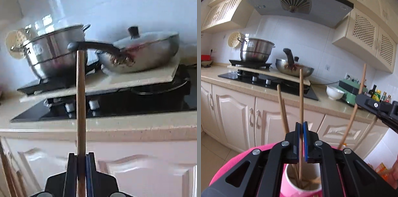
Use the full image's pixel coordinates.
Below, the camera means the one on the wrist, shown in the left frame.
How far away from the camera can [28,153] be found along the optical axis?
76.2cm

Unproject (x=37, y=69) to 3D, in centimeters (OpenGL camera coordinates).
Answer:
(-26.3, 12.9, -83.1)

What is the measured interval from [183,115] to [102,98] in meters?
0.307

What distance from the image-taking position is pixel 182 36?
0.862 meters

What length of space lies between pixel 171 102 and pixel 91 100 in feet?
0.847

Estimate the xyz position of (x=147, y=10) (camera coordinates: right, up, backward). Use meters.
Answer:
(0.243, 0.430, -0.889)

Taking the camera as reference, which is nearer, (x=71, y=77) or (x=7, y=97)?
(x=71, y=77)

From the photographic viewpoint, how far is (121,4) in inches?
36.73

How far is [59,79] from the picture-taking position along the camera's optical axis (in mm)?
781

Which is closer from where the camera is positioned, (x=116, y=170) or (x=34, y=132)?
(x=116, y=170)

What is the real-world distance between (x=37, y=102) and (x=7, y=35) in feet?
2.018

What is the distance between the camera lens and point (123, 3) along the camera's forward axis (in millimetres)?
926

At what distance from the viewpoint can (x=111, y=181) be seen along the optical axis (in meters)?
0.091

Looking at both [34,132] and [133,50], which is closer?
[133,50]

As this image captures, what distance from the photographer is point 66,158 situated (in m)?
0.659

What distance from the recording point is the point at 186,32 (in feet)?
2.773

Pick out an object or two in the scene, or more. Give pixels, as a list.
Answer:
- chopstick [81,116]

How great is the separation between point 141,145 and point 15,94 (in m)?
1.348
